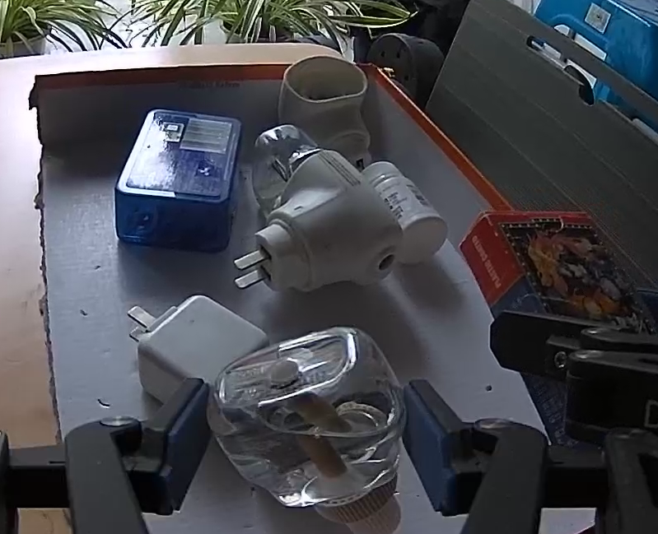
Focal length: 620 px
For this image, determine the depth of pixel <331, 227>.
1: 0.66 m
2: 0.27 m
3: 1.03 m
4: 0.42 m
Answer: 2
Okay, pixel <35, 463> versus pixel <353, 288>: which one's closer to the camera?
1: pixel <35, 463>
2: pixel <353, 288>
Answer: 1
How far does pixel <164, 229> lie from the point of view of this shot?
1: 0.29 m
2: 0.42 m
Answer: 1
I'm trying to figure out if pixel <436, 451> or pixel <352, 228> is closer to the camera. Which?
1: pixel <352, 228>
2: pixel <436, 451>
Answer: 2
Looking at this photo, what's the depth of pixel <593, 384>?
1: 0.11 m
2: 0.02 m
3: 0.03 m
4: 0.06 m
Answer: 1
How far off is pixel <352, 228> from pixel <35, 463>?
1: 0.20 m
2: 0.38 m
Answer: 1
